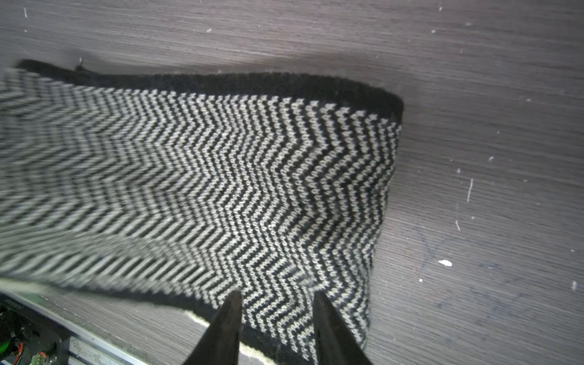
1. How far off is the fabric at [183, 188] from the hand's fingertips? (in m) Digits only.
0.129
